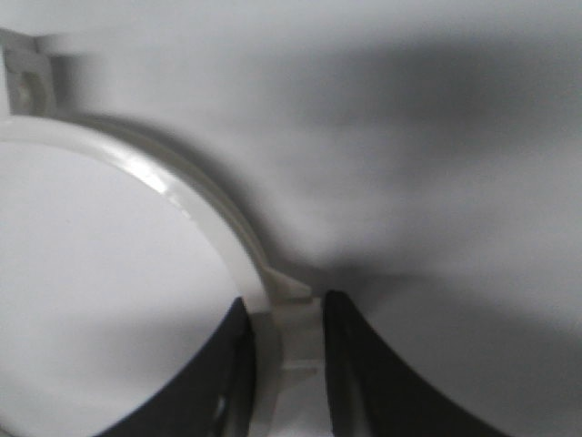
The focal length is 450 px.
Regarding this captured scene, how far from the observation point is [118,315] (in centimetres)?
12.9

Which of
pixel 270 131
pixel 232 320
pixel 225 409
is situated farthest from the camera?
pixel 270 131

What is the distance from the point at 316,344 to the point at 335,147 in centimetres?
5.3

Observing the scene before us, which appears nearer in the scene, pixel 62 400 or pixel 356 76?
pixel 356 76

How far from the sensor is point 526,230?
0.386 ft

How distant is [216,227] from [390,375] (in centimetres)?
5.0

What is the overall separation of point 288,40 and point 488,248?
0.247ft

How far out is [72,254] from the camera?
127 millimetres

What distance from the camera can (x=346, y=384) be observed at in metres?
0.07

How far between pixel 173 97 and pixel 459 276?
9.0 centimetres

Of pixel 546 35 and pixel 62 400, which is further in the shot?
pixel 62 400

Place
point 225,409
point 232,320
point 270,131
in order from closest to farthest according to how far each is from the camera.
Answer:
point 225,409 < point 232,320 < point 270,131

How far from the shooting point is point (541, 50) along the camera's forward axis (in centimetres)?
11.0

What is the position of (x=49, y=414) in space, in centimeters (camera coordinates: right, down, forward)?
(-7.2, 6.2, 13.6)

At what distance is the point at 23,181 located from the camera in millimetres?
122

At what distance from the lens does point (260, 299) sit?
0.10m

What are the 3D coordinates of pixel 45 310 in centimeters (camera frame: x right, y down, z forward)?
(-7.1, 3.0, 13.1)

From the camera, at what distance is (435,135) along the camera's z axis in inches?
4.55

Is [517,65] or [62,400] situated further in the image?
[62,400]

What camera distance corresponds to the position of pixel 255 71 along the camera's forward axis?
0.383 feet

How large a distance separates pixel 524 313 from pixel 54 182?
0.13 m

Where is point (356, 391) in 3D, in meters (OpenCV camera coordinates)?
(0.011, 0.030, 0.075)

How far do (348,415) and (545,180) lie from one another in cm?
8.4
